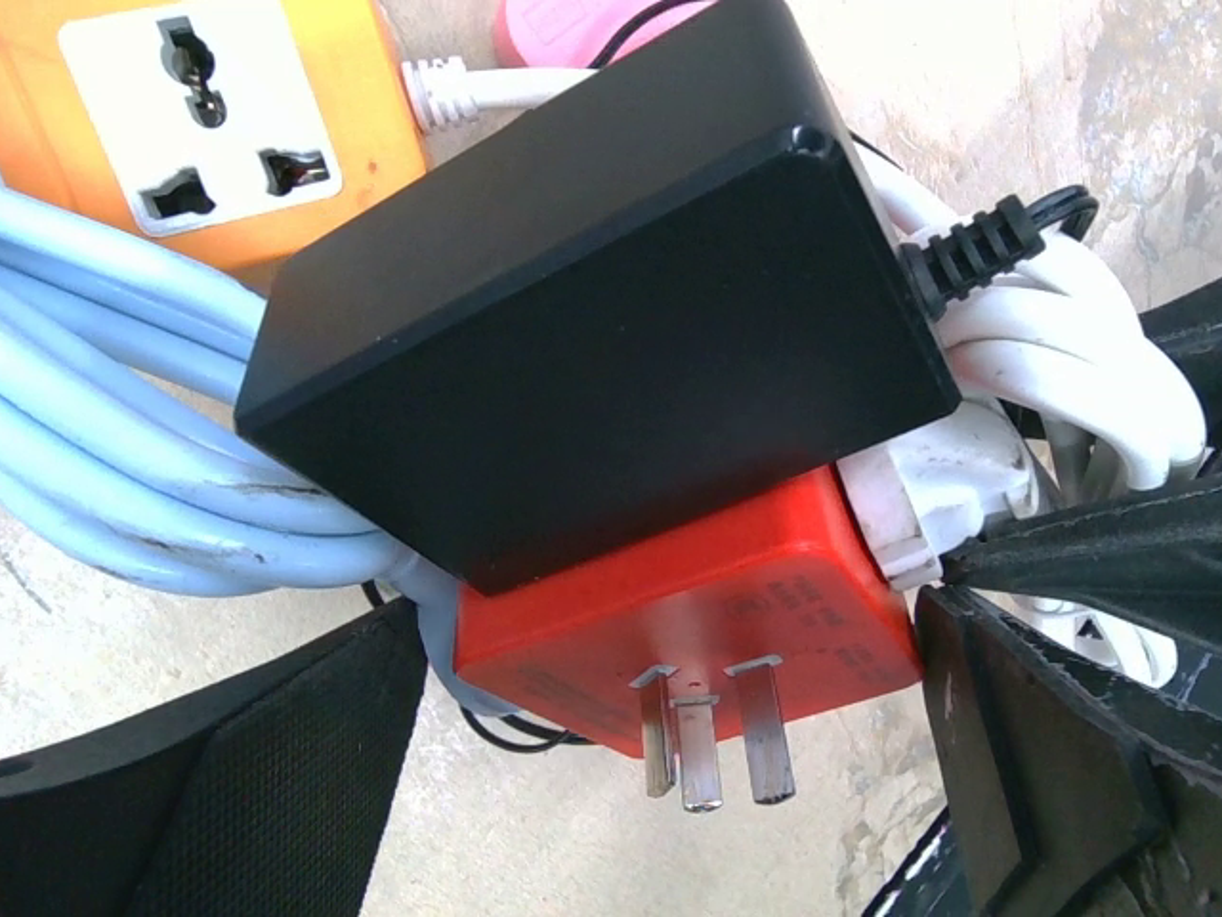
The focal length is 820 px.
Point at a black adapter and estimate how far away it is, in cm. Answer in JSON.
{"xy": [606, 333], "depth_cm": 8.5}
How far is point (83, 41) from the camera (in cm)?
12.5
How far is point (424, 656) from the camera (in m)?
0.144
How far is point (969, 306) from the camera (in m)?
0.107
